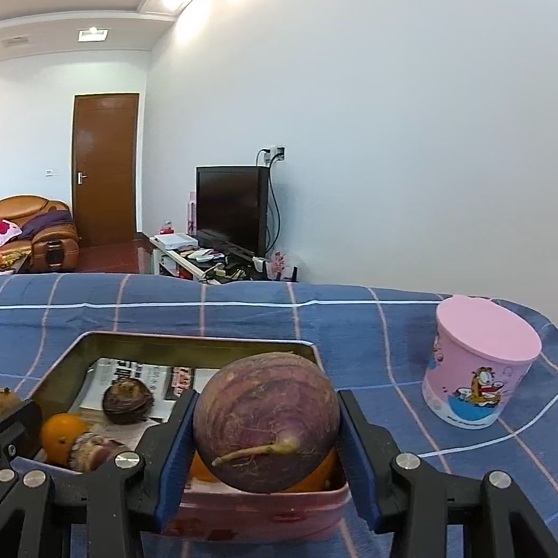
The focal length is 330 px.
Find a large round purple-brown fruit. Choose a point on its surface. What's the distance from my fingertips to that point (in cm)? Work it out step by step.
Where the fingertips would meet: pixel (266, 402), depth ≈ 12.9 cm
Large round purple-brown fruit: pixel (267, 412), depth ≈ 8.6 cm
Forward = object depth − fingertip depth = 8.6 − 12.9 = -4.3 cm
Right of the fingertips ≈ 0.0 cm
Down from the fingertips ≈ -0.9 cm
Straight-line distance = √(forward² + right² + down²) = √((-4.3)² + 0.0² + (-0.9)²) = 4.4 cm
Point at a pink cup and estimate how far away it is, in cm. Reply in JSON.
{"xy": [486, 348], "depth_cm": 20.1}
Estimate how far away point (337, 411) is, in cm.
9.8
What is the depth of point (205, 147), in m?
2.195
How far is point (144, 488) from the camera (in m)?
0.067
